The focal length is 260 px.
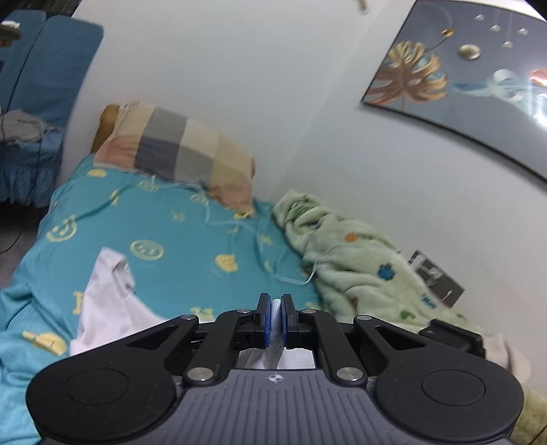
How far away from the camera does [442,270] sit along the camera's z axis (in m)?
0.808

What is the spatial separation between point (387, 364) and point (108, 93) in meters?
1.350

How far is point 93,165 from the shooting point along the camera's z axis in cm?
68.4

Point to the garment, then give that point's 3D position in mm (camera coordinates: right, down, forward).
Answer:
(105, 301), at (-223, 82, 274)

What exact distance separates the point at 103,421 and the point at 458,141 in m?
1.186

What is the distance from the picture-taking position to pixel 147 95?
3.166 feet

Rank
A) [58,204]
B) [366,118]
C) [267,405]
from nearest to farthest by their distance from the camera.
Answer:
1. [267,405]
2. [58,204]
3. [366,118]

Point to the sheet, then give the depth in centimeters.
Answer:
(164,219), 64.6 centimeters

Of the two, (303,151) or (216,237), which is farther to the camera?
(303,151)

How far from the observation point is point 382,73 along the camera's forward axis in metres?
1.112

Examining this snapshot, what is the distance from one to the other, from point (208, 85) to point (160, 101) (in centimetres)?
25.1

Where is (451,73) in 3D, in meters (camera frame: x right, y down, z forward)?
(0.824, -0.777, 0.783)

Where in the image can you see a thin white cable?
[230, 222]

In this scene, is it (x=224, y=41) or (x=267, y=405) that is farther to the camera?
(x=224, y=41)

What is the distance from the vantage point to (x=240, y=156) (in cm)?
120.4

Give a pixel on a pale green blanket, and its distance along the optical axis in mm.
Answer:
[352,253], 700 mm

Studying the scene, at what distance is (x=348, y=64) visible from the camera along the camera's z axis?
4.375ft

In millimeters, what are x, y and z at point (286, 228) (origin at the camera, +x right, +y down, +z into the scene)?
(43, -45, 1022)

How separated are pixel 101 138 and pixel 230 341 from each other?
1.152 m

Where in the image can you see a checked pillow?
(178, 150)

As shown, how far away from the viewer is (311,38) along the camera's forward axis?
115.8cm

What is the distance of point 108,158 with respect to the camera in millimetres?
752
